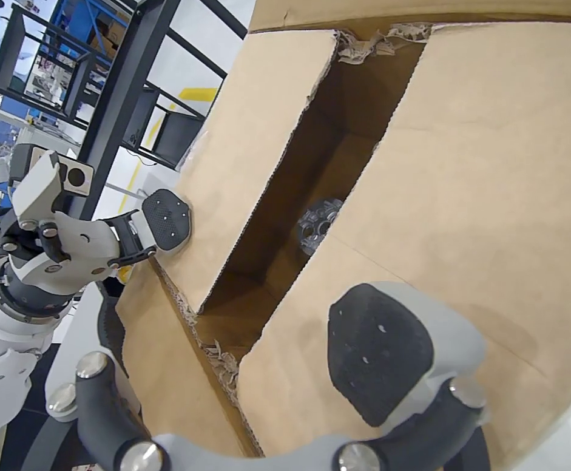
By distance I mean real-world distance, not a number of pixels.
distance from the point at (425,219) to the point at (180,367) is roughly 18.8 centimetres
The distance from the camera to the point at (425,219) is 13.5 centimetres.
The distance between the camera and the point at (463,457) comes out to 7.0 centimetres.
